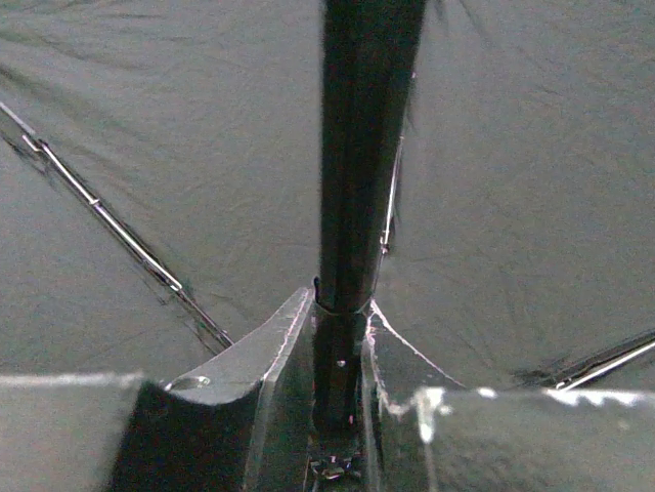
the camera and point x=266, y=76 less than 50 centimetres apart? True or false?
True
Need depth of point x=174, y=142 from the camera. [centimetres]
35.6 centimetres.
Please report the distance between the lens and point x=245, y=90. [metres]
Roughly 0.359 metres.
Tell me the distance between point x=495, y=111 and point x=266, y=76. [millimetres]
Around 188 millimetres.
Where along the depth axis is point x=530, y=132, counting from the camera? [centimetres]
Its depth is about 35.2 centimetres.
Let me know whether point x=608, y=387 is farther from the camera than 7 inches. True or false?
True
